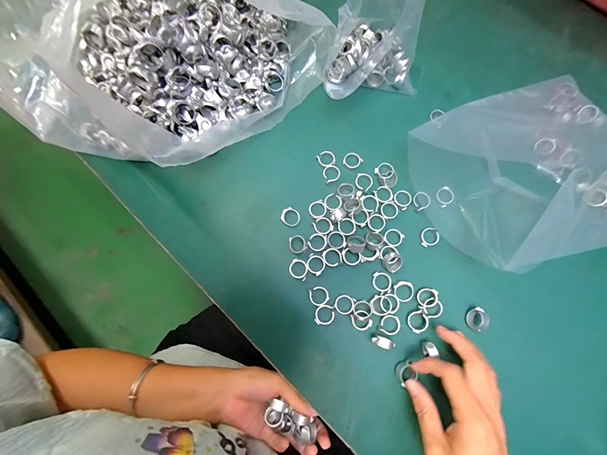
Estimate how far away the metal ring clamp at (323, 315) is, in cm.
30.5
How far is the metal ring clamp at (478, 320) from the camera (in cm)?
30.4
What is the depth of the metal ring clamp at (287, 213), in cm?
33.3
